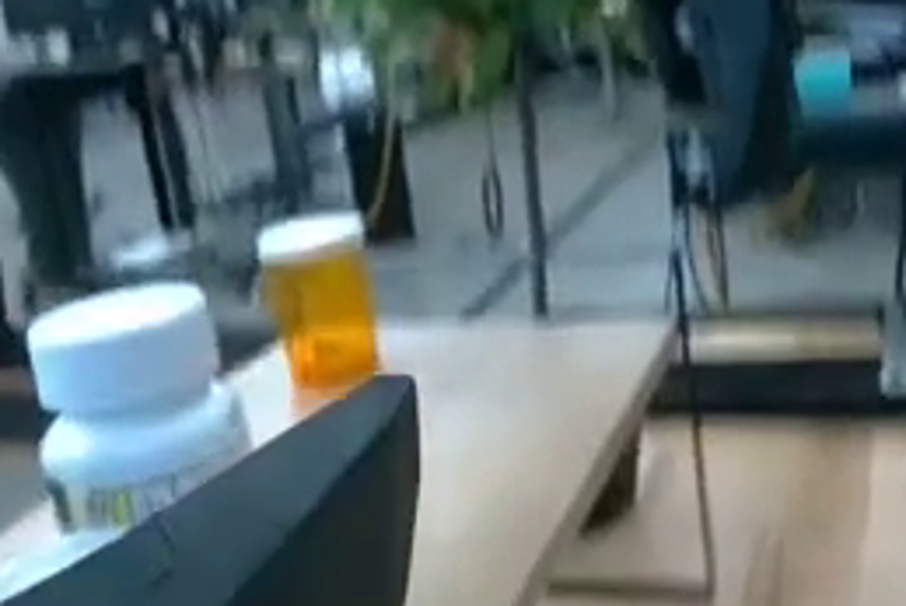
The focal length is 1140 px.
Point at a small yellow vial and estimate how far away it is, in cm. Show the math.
Position in the image: (316, 292)
Edge pixels: (269, 309), (369, 294)
Size in pixels = √((369 - 269)² + (309 - 294)²) = 101 px
Actual size ≈ 4.3 cm
Depth = focal length × actual size / size in pixels = 1140 × 4.3 / 101 = 48.5 cm
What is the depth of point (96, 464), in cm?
27.7
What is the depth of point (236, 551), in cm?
7.0
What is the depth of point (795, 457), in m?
0.688
